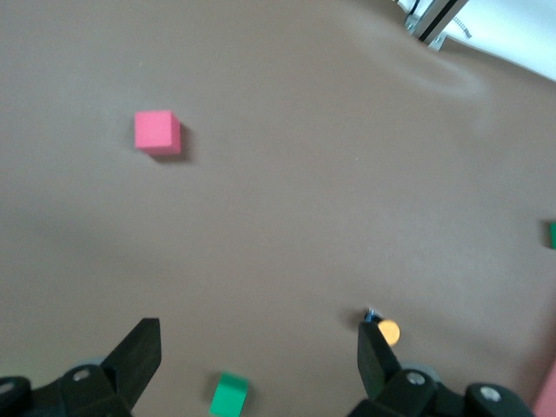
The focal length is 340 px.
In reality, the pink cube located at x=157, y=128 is 0.070 m wide.
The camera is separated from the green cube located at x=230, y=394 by 0.541 m.
